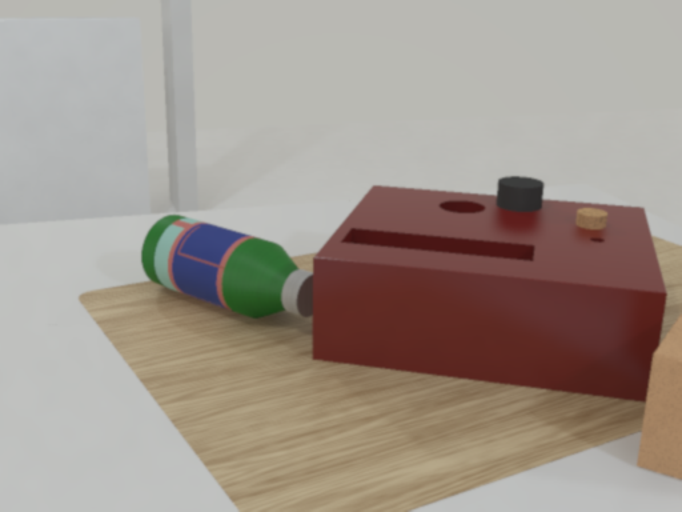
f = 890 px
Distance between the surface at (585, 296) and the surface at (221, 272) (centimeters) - 24.2 centimetres
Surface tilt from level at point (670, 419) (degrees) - 90 deg
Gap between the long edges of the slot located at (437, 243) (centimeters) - 3.2 centimetres
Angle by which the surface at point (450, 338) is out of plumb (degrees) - 0 deg
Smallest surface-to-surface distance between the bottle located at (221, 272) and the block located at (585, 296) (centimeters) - 0.6 centimetres
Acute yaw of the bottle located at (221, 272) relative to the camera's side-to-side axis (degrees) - 38 deg
